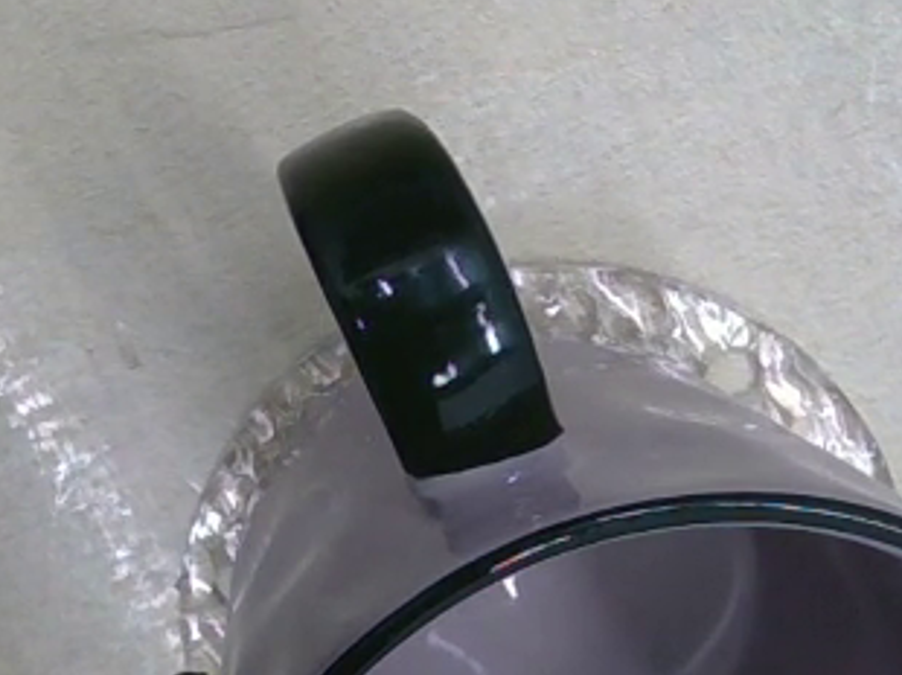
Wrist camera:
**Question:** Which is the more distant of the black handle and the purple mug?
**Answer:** purple mug

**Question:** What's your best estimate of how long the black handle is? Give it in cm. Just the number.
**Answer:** 3

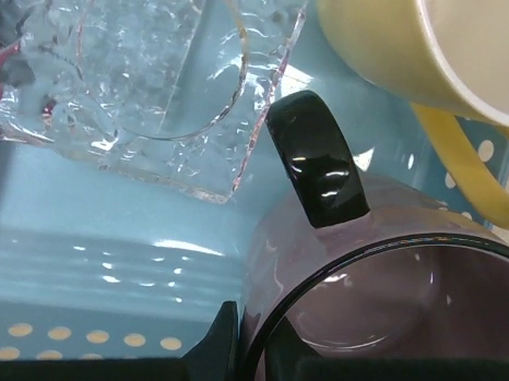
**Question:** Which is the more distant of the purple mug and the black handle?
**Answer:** purple mug

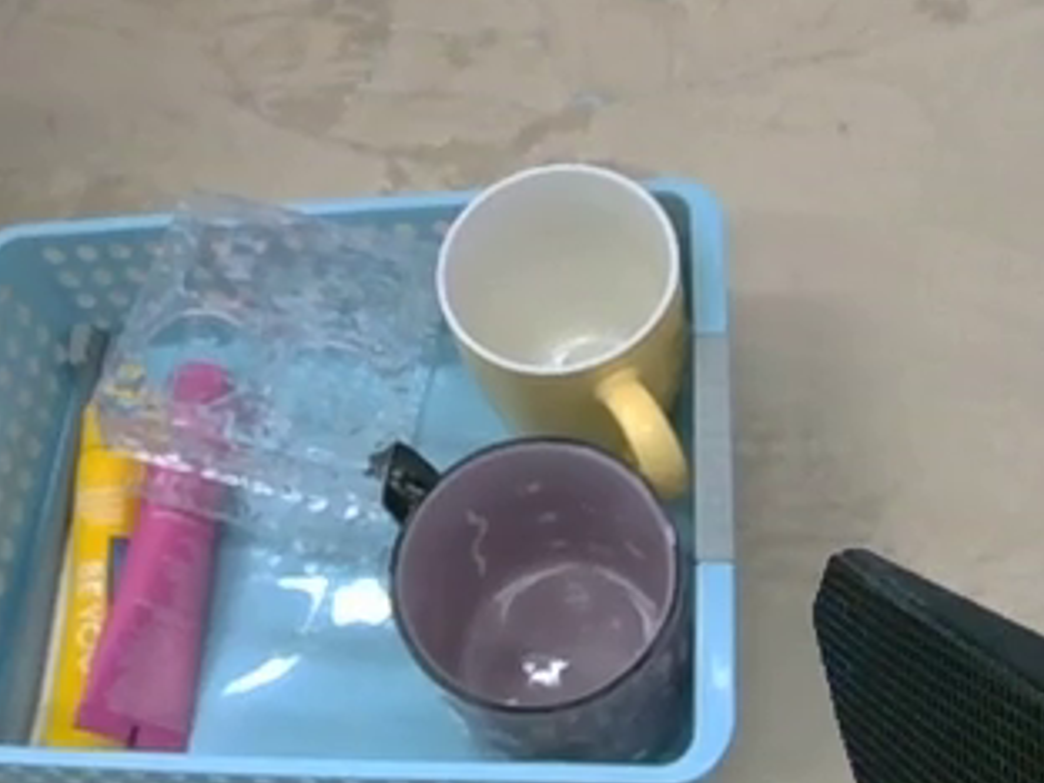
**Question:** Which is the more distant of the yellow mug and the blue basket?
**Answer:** blue basket

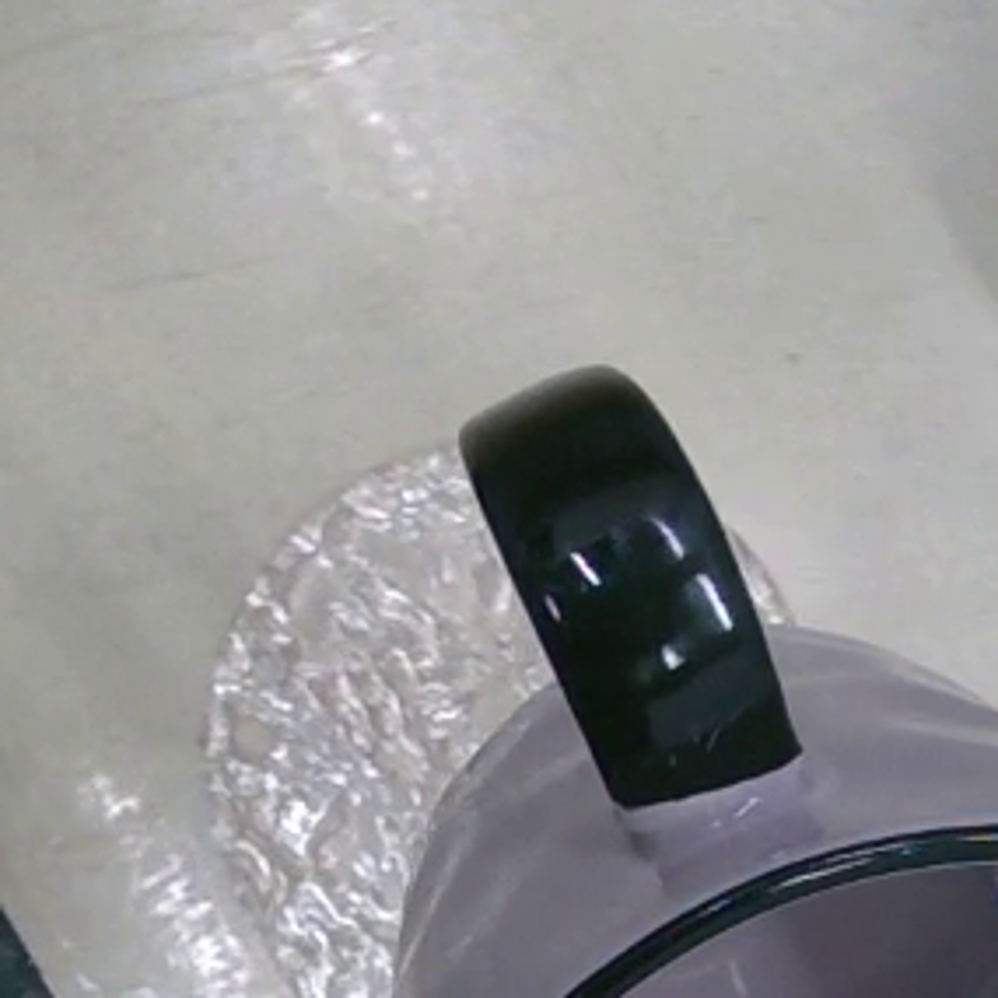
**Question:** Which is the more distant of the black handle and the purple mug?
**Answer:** purple mug

